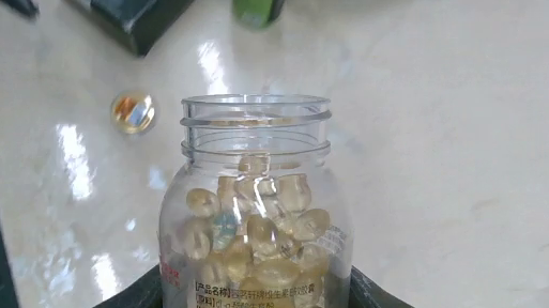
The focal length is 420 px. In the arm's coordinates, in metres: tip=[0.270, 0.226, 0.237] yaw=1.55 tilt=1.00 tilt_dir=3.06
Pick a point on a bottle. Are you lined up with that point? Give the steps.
Bottle: at (256, 231)
Where the gripper would land if lowered straight down: (257, 266)
Error right in the image ≈ -0.005 m
Error up in the image ≈ 0.008 m
Image right, in the arm's axes = (cos(yaw), sin(yaw)) = (cos(1.55), sin(1.55)) = (0.021, 1.000)
Image up, in the arm's axes = (-sin(yaw), cos(yaw)) = (-1.000, 0.021)
Move = error right · image right + error up · image up = -0.005 · (0.021, 1.000) + 0.008 · (-1.000, 0.021) = (-0.008, -0.005) m
Target = tip + move = (0.270, 0.226) + (-0.008, -0.005) = (0.262, 0.221) m
Length of the move = √((-0.008)² + (-0.005)²) = 0.009 m
Lined up (within 0.02 m)? 0.009 < 0.02, so yes
